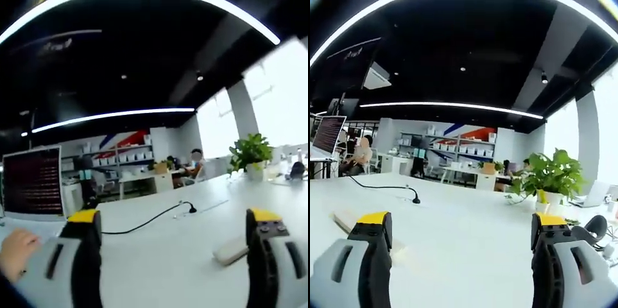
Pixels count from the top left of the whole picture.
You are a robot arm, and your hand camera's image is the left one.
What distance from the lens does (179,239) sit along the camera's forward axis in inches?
14.53

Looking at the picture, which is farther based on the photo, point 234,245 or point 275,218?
point 234,245

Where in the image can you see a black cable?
[149, 220]

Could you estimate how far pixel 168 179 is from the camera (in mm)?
3031

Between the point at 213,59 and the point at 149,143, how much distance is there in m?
3.952

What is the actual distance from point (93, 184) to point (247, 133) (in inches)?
174.09

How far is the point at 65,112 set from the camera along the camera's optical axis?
10.893ft

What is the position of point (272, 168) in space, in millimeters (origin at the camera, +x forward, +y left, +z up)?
(662, -817, -108)

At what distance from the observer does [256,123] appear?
2156mm

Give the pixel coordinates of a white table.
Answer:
[177,272]

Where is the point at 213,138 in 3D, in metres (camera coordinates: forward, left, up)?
(3.798, -1.801, 0.484)

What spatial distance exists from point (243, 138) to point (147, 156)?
360.1 centimetres

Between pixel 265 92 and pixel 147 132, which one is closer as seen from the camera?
pixel 265 92

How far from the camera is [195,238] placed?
34.8 centimetres

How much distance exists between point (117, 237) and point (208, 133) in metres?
4.174

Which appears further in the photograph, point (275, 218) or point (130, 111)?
point (130, 111)

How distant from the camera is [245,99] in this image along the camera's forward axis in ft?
7.562

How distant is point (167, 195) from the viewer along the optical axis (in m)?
1.019

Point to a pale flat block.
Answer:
(229, 250)

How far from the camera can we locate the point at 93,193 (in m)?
3.651
